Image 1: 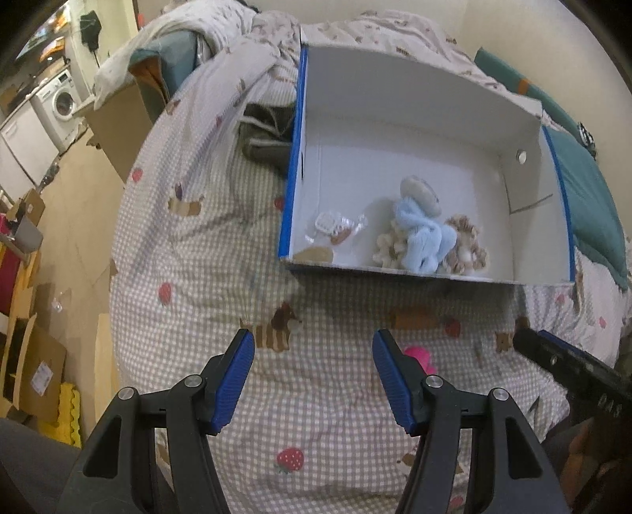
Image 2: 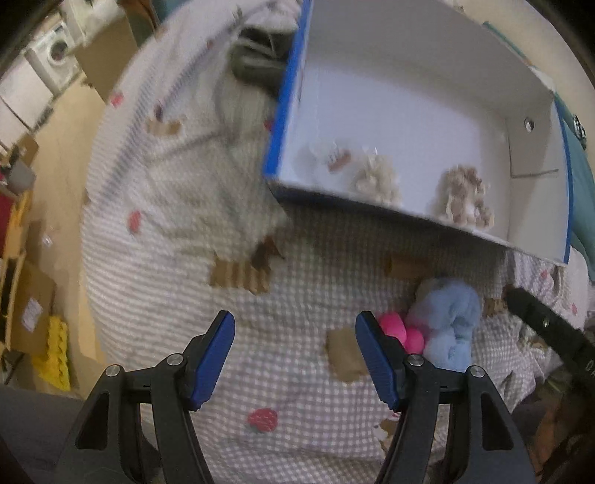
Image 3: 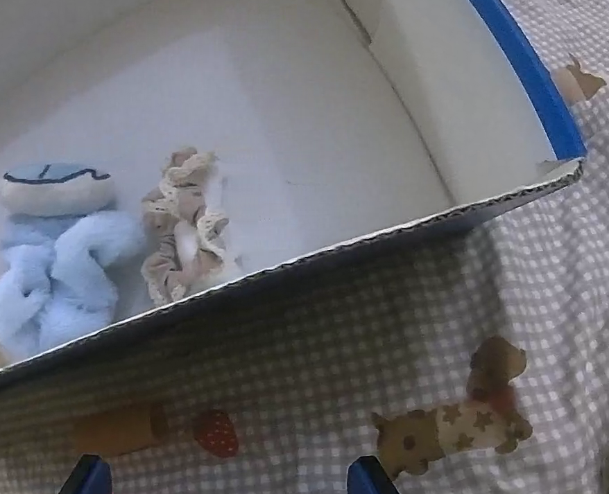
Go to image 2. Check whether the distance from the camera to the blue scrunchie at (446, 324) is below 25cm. yes
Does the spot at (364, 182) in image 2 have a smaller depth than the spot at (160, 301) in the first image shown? yes
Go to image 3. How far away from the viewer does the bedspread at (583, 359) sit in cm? 14.5
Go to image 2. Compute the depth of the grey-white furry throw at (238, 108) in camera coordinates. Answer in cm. 22.5
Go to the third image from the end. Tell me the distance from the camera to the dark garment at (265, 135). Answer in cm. 32.3
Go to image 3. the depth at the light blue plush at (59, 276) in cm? 16.8
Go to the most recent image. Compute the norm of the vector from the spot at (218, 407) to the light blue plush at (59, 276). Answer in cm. 9.5
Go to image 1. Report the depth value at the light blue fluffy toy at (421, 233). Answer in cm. 21.0
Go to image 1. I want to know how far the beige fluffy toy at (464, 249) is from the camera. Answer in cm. 25.3
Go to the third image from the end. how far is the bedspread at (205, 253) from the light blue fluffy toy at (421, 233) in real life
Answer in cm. 23.0
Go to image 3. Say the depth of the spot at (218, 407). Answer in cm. 18.1
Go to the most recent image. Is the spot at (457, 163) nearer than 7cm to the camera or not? no
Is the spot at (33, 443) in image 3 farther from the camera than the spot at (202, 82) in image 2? no
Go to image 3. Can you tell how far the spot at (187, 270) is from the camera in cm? 18.2
